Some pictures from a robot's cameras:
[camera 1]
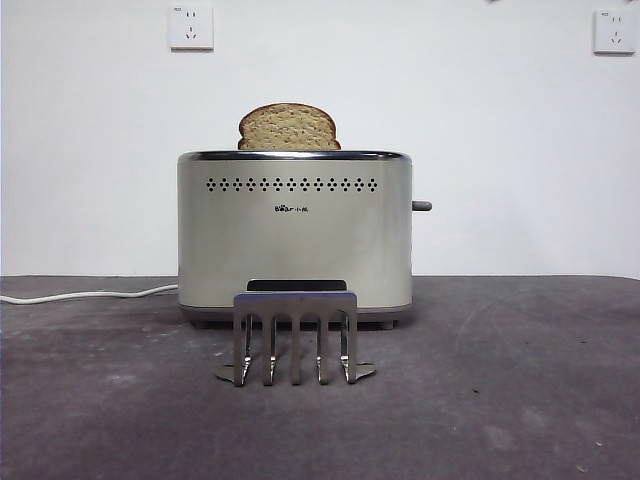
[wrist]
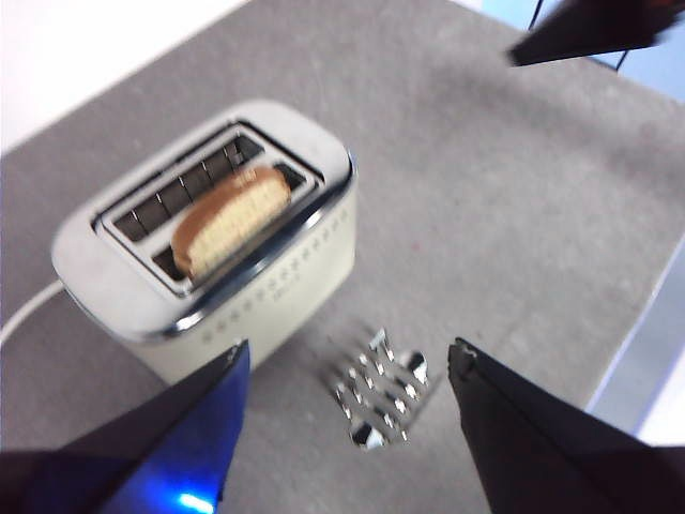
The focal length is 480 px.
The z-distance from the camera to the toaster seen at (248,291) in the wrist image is 39 cm.
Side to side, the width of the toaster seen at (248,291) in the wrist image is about 25 cm.
